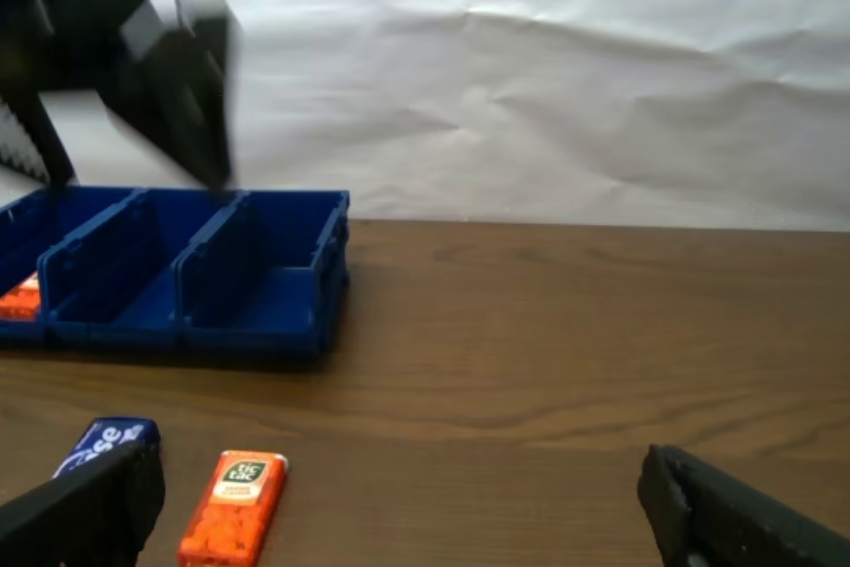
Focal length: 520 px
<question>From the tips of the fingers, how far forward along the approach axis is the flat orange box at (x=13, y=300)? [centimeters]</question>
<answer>approximately 25.4 cm</answer>
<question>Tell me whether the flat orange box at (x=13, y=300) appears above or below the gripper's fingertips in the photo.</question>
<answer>above</answer>
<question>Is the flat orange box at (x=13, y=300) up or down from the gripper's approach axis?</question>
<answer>down</answer>
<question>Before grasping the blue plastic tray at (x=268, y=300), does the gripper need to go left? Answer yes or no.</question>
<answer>yes</answer>
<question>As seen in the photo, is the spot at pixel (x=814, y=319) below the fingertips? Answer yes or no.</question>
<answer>no</answer>
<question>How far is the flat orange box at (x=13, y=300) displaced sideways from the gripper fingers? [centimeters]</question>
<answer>29.9 cm left</answer>
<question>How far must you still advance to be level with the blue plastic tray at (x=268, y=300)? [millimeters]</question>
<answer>approximately 319 mm</answer>
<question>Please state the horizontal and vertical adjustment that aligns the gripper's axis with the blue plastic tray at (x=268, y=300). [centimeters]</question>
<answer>12.8 cm left, 15.0 cm down</answer>
